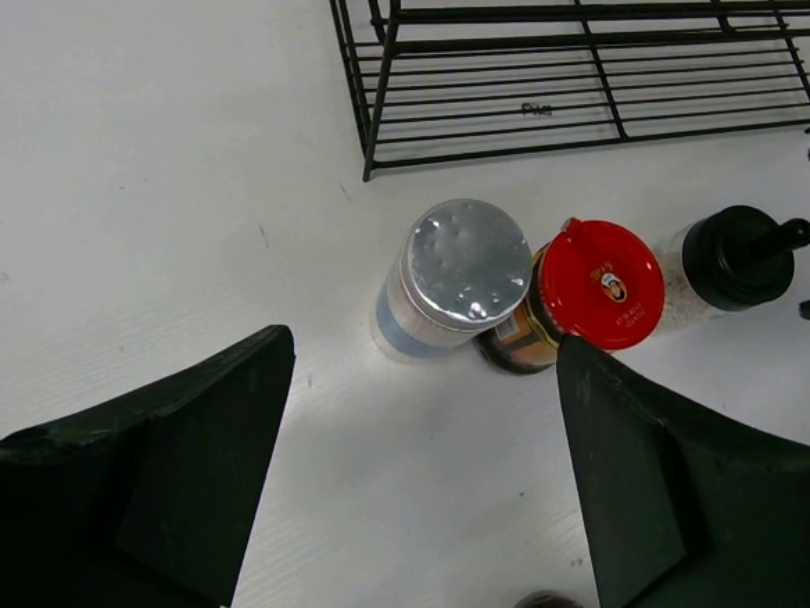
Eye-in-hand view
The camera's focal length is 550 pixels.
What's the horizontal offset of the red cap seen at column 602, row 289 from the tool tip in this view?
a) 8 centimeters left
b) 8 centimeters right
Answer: b) 8 centimeters right
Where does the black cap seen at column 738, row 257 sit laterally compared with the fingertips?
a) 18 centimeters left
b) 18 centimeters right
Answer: b) 18 centimeters right
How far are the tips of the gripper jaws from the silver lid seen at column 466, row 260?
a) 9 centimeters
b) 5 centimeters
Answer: a) 9 centimeters
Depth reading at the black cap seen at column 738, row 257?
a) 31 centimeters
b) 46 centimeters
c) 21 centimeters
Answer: a) 31 centimeters
